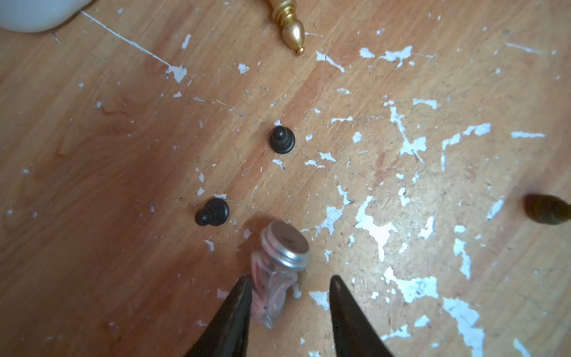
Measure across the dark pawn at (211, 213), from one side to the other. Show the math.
Actual size ≈ 1.4 cm
Edge pixels: (204, 206), (222, 223)
Apparent size = √((222 − 204)² + (223 − 206)²) = 25 px
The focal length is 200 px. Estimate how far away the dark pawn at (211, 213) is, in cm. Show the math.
Depth = focal length × actual size / apparent size = 200 × 1.4 / 25 = 11.2 cm
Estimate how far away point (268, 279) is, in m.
0.11
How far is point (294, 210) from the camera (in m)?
0.12
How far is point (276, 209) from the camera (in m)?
0.12
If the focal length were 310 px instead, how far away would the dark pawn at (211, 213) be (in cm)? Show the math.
Depth = focal length × actual size / apparent size = 310 × 1.4 / 25 = 17.4 cm
